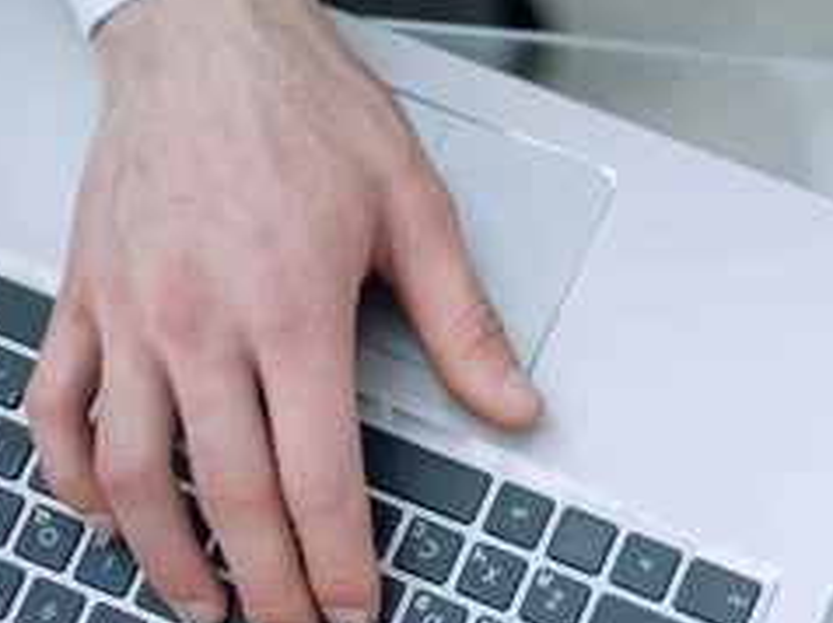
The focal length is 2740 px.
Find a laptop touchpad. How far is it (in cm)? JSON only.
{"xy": [502, 229], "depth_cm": 73.6}
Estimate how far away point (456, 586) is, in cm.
70.6
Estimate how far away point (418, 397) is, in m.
0.722
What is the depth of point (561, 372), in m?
0.725
